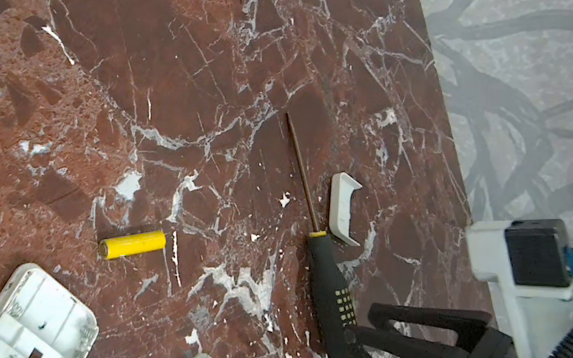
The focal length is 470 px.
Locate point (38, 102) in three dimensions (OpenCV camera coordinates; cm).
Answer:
(-13.6, -3.9, 23.6)

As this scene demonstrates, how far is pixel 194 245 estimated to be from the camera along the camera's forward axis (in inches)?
12.64

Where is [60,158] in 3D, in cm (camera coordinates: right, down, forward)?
(-12.5, -0.9, 24.5)

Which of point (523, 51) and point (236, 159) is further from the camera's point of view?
point (523, 51)

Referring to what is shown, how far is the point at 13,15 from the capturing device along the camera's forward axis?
0.750 ft

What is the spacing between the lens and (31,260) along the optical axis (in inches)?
8.89

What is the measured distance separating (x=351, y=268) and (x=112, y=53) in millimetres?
292

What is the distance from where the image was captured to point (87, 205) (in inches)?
10.07

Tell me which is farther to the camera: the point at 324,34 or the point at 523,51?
the point at 523,51

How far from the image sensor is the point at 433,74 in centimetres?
72.9

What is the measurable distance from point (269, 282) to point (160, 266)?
107mm

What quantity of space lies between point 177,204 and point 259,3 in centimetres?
20.3

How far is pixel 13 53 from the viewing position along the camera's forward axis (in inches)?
8.92

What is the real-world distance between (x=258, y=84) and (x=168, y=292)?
0.601ft

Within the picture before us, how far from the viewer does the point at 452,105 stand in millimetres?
795

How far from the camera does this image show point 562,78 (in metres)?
0.726

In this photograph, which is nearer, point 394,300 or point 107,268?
point 107,268

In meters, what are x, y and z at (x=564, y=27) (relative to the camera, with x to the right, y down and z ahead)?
(0.341, -0.188, 0.717)

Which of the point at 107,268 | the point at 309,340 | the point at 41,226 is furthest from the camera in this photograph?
the point at 309,340

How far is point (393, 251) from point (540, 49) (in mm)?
371

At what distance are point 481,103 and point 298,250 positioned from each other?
0.471 metres

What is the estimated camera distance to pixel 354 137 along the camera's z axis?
0.519 meters

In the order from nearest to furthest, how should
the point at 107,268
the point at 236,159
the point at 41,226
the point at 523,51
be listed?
the point at 41,226 → the point at 107,268 → the point at 236,159 → the point at 523,51
